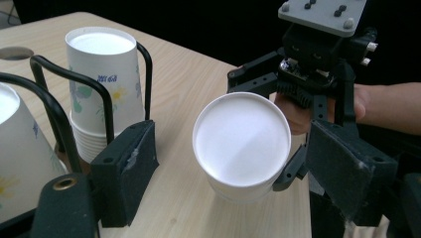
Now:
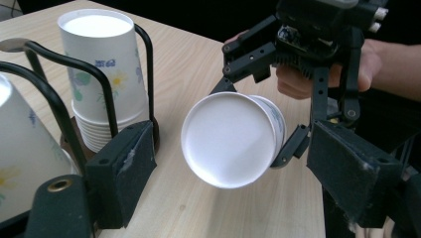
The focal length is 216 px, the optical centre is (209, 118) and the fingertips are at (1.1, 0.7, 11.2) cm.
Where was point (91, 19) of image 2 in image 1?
[97, 37]
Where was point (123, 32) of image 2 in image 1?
[126, 50]
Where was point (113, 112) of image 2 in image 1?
[111, 124]
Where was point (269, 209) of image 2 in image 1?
[259, 225]
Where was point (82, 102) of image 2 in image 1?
[81, 114]
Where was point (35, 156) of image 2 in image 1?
[35, 166]
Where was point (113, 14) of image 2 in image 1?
[117, 32]
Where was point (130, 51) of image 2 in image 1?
[131, 67]
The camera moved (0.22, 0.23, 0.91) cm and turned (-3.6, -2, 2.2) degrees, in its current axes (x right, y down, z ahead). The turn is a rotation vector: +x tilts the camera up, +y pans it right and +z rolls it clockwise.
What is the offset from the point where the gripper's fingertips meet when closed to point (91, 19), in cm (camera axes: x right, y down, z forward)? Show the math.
In image 1: (97, 37)
Lens distortion: small
Without the rotation = (97, 37) rotated by (3.6, 2, -2.2) degrees = (100, 27)
Disparity in x = 100 - 91 = 9 px, too small to triangulate
Depth ≈ 17.6 cm
Right of the camera ≈ -9.7 cm
Down from the camera ≈ -8.2 cm
From the fingertips = (right, down, depth) - fingertips = (-9.7, -8.2, 17.6) - (1.1, 0.7, 11.2) = (-10.8, -8.9, 6.4) cm
Between the fingers? no
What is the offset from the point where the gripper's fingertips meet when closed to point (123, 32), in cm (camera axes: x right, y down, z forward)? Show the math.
In image 1: (126, 50)
Lens distortion: small
Without the rotation = (126, 50) rotated by (3.6, 2, -2.2) degrees = (130, 39)
Disparity in x = 130 - 123 = 7 px, too small to triangulate
Depth ≈ 16.2 cm
Right of the camera ≈ -6.5 cm
Down from the camera ≈ -6.6 cm
From the fingertips = (right, down, depth) - fingertips = (-6.5, -6.6, 16.2) - (1.1, 0.7, 11.2) = (-7.6, -7.3, 5.0) cm
Between the fingers? no
